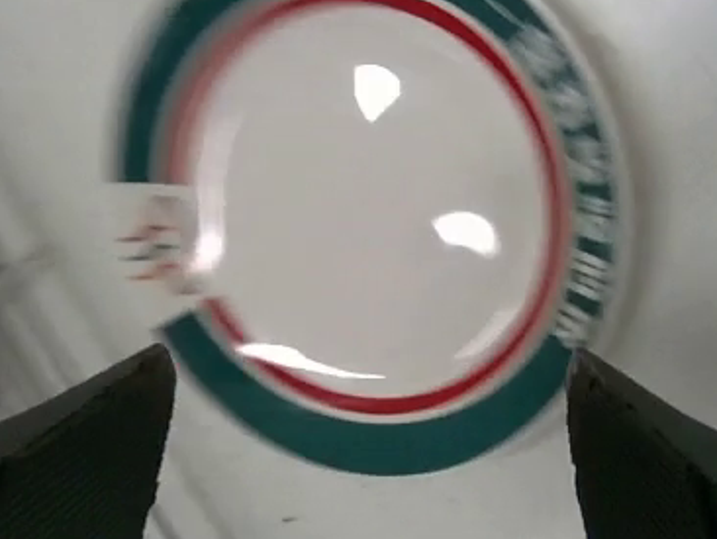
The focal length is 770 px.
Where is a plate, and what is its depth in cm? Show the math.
Pixel: (371, 200)
Edge pixels: (145, 47), (587, 342)
Size in the image = √((587 − 145)² + (342 − 47)²) = 531 px
True size ≈ 19.2 cm
Distance = focal length × true size / size in the image = 770 × 19.2 / 531 = 27.8 cm
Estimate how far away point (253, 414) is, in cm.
30.1
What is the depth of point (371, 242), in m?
0.274
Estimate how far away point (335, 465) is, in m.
0.291
